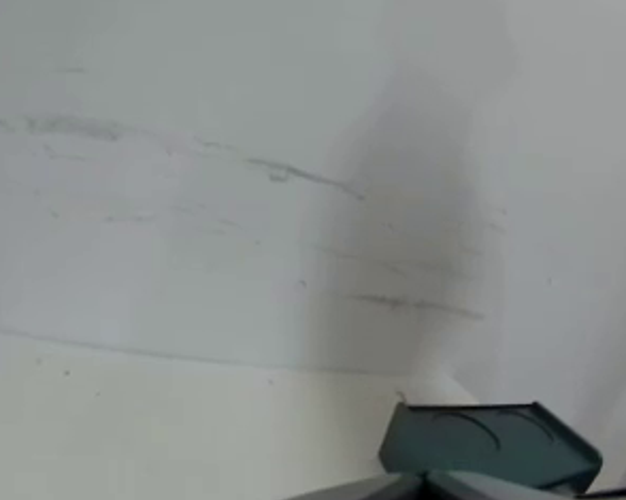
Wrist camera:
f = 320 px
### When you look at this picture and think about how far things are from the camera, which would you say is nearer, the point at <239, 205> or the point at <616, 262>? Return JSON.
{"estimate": "point at <239, 205>"}

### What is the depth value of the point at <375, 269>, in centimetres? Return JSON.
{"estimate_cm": 48.5}

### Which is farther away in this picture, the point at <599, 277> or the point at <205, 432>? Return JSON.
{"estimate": "point at <599, 277>"}

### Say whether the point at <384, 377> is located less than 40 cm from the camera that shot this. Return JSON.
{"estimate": false}

